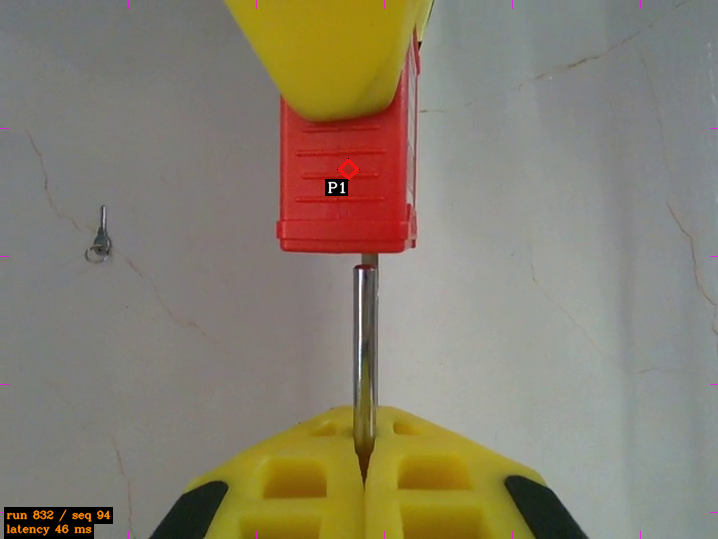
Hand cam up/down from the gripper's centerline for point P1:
up
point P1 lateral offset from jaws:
3 mm left
